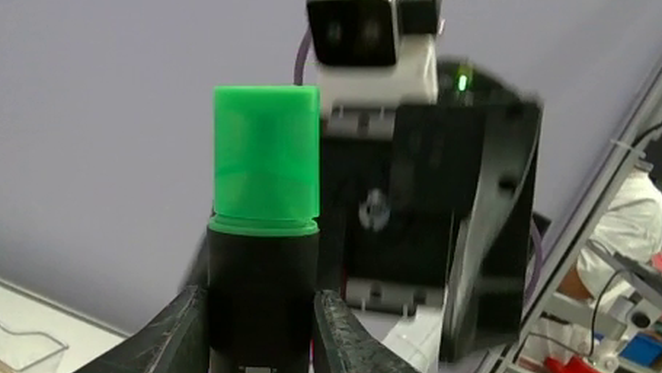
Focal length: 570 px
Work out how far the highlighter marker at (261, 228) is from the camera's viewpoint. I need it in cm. 13 centimetres.
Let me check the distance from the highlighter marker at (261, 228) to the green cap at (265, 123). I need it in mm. 24 millimetres.
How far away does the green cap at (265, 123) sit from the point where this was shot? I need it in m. 0.13 metres.
